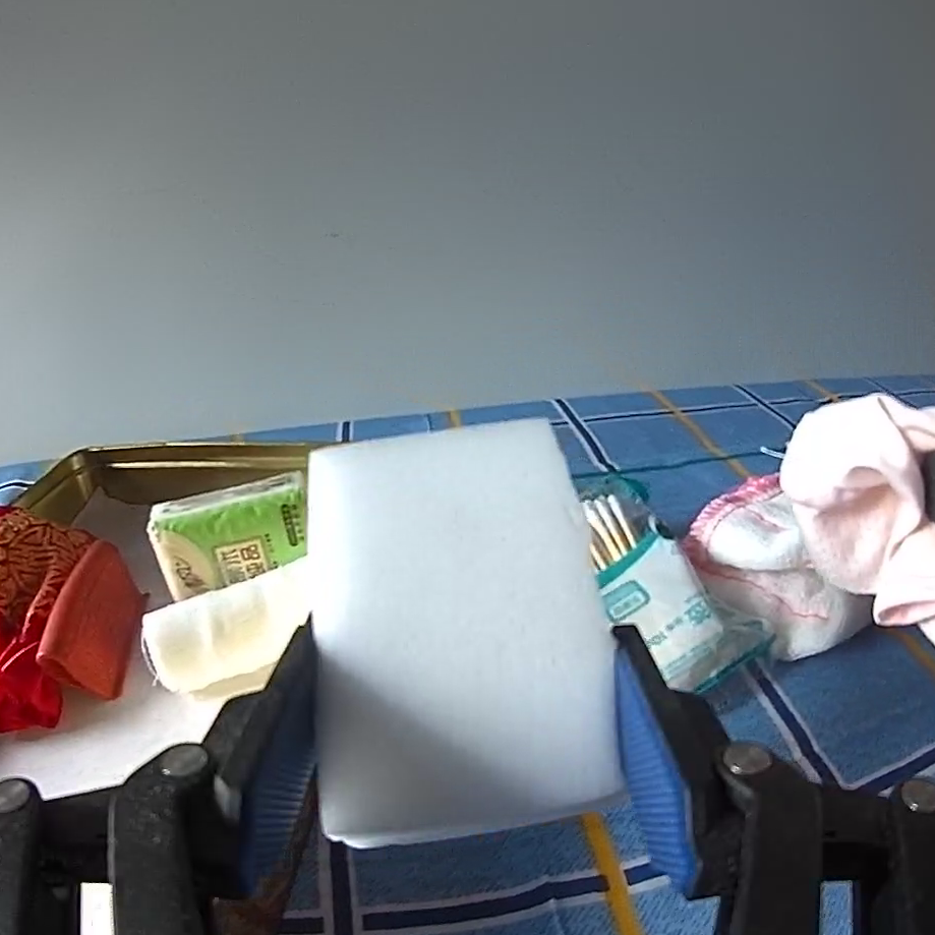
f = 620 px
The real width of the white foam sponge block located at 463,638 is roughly 53 millimetres.
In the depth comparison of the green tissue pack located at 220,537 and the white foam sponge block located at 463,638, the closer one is the white foam sponge block.
